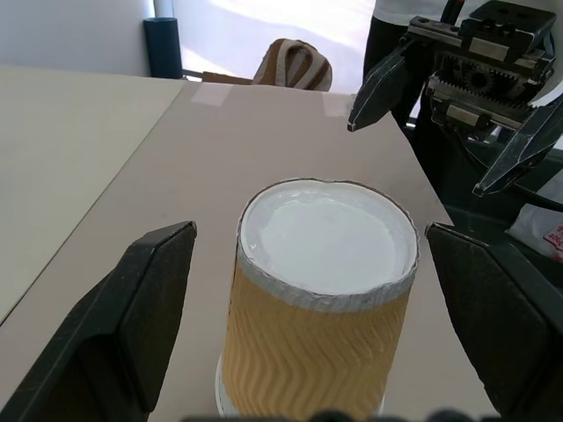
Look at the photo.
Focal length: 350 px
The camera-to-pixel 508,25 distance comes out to sixteen centimetres.
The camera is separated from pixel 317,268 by eight centimetres.
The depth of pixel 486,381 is seven centimetres.
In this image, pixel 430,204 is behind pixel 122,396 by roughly thirty-two centimetres.
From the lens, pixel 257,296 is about eight centimetres away.
